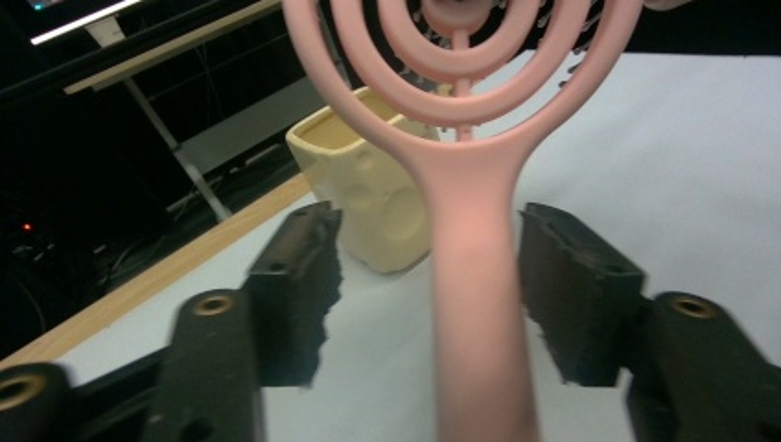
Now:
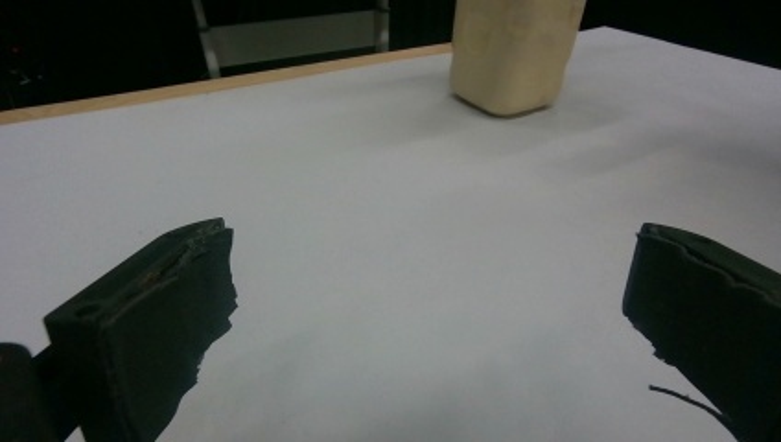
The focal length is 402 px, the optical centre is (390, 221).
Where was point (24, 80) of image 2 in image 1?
[39, 253]
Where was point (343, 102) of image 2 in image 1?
hidden
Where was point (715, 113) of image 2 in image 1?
[650, 171]
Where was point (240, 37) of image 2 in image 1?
[212, 141]
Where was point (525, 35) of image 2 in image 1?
[373, 204]
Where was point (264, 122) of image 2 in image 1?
hidden
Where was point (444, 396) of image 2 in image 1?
out of view
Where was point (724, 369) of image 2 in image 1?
on the gripper
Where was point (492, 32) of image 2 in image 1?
[340, 206]
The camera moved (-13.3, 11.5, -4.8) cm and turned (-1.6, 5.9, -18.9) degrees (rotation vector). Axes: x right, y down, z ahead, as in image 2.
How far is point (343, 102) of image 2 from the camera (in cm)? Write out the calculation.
In image 1: hidden, so can't triangulate
Depth ≈ 37.1 cm
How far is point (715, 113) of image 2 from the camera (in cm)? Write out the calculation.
In image 1: (650, 171)
Lens distortion: small
With the camera's turn undone = (650, 171) rotated by (1.6, -5.9, 18.9) degrees = (599, 239)
Parallax in y = 239 - 113 = 126 px
Pixels from centre = 239 - 221 = 18 px
Depth = (focal length * move down - pixels from centre * move ahead) / parallax = (402 * 11.5 - 18 * (-4.8)) / 126 = (4623 - (-86.4)) / 126 = 4709.4 / 126 = 37.4 cm
